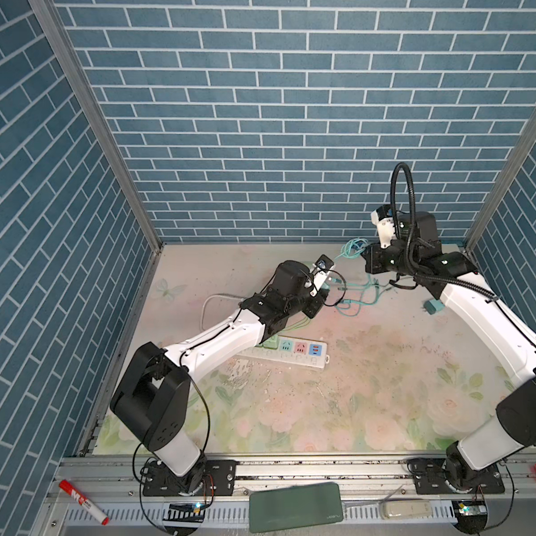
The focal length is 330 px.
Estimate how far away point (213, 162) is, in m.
1.02
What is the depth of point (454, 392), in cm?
88.9
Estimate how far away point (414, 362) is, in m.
0.95
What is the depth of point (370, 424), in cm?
83.3
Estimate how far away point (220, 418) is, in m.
0.84
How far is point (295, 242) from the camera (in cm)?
127.7
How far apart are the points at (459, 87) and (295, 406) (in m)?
0.94
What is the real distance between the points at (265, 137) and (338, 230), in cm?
44.3
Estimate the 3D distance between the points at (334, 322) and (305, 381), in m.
0.21
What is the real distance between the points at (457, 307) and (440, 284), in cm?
4.6
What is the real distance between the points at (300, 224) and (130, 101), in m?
0.64
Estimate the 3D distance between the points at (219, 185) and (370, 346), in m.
0.70
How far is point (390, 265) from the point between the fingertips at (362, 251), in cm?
13.2
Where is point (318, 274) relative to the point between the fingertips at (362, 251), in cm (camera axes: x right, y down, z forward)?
-11.5, 5.7, -8.3
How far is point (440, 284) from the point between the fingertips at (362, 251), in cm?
28.2
